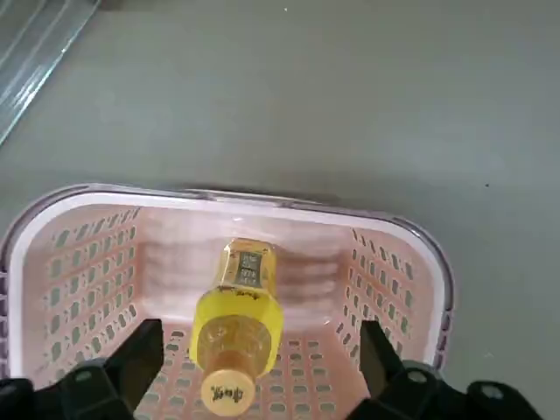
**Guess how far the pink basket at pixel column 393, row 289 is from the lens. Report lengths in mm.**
~287 mm

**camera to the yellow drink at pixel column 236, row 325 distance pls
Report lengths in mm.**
~213 mm

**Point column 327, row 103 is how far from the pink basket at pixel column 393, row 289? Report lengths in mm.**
~209 mm

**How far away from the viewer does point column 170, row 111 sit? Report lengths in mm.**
~364 mm

